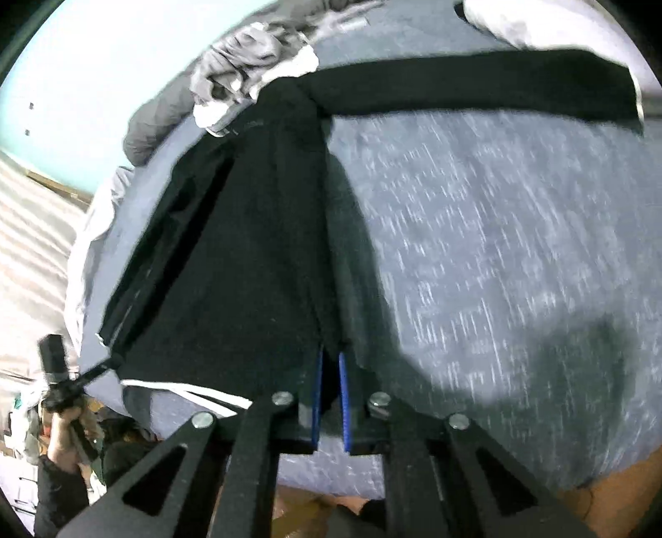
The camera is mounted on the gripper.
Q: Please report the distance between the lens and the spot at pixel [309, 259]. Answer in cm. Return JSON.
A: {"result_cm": 17.9}
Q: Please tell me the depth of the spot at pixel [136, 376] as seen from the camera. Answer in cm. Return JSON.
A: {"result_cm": 24.8}
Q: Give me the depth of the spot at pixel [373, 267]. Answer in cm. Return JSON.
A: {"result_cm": 17.4}
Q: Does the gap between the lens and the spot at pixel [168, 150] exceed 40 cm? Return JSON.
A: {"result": true}
